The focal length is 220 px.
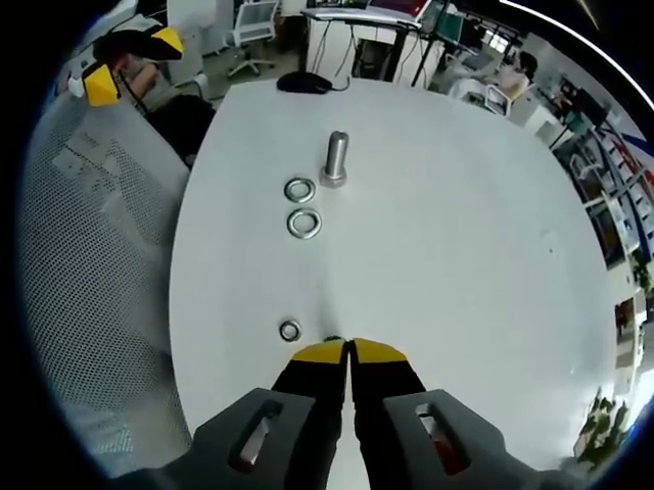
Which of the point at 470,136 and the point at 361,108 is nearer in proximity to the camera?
the point at 361,108

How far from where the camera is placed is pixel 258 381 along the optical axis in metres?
0.149

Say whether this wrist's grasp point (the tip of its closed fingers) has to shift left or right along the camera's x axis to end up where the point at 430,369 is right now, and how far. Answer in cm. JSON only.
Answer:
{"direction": "right", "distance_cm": 7.6}

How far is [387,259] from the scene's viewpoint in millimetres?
216

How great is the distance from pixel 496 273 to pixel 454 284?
0.079m

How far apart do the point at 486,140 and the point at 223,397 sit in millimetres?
641

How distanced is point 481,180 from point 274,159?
13.10 inches

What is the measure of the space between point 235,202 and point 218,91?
257.4 cm

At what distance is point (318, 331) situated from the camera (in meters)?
0.177

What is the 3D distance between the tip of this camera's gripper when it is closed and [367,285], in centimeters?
7.6

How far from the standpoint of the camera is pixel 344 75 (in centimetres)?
149.0

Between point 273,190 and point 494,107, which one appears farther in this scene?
point 494,107

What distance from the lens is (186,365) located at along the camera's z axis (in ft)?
0.457

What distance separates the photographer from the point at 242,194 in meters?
0.227

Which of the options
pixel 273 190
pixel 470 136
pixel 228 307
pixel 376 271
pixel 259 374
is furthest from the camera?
pixel 470 136

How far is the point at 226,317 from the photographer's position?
0.169 metres

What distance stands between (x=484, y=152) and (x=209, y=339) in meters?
0.542

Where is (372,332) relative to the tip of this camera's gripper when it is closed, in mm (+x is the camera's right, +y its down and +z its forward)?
(16, 28, 55)

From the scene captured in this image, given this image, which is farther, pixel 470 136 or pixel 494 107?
pixel 494 107

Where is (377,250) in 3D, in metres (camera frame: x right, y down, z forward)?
(0.036, 0.009, 0.219)

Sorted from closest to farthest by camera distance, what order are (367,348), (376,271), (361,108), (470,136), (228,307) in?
(367,348) < (228,307) < (376,271) < (361,108) < (470,136)

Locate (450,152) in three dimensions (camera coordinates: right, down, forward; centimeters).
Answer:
(18.9, -15.6, 31.9)

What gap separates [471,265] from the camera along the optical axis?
0.227 meters

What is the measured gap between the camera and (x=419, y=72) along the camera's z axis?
1.330 m

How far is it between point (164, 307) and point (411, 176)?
364 mm

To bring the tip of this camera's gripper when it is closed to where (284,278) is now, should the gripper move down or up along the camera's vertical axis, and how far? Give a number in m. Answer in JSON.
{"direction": "up", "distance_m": 0.021}

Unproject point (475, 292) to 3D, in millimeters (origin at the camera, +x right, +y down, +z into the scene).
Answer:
(157, 60, 212)
